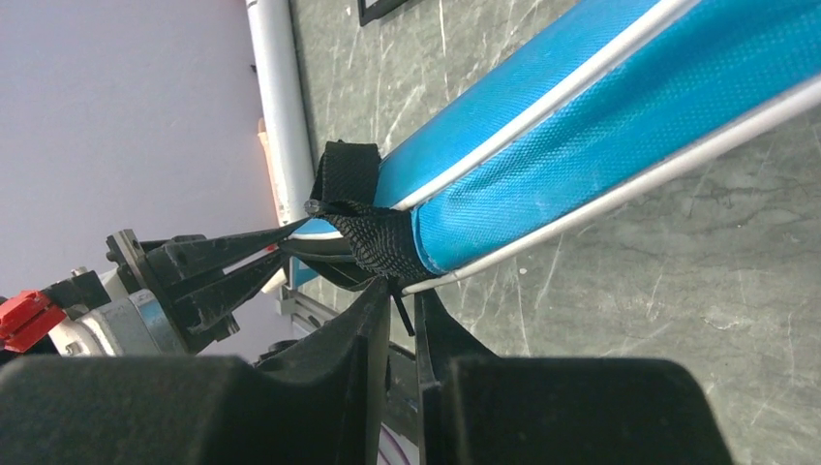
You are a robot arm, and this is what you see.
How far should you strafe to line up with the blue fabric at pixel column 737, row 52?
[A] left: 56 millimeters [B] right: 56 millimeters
[B]

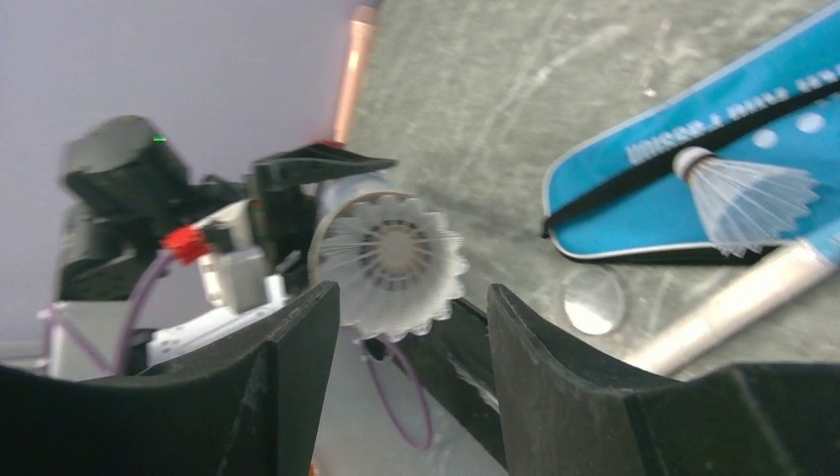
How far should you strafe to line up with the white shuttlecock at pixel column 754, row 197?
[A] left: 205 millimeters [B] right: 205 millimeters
[B]

